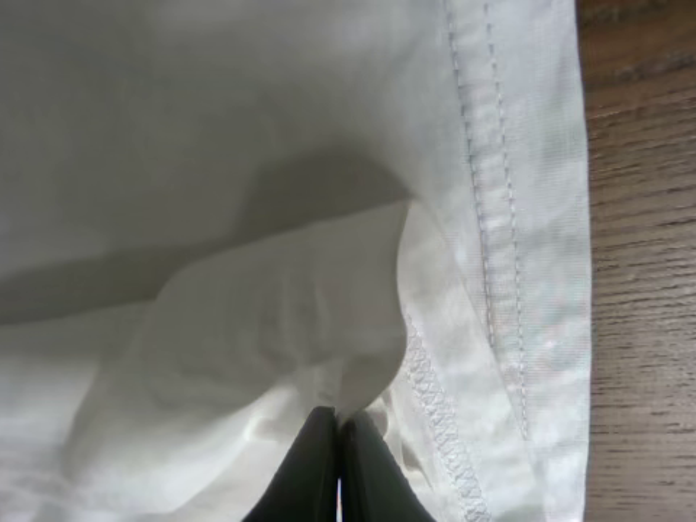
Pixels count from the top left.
the cloth at x=168, y=218–point x=321, y=122 distance: 0.044 m
Distance (point x=679, y=221, point x=567, y=44): 0.038 m
the cloth at x=168, y=218 range from camera: 0.111 m
sensor-to-point x=679, y=221 distance: 0.087 m
point x=428, y=453 distance to camera: 0.120 m
straight-line distance point x=428, y=453 to point x=454, y=451: 0.007 m
point x=158, y=408 depth value: 0.133 m
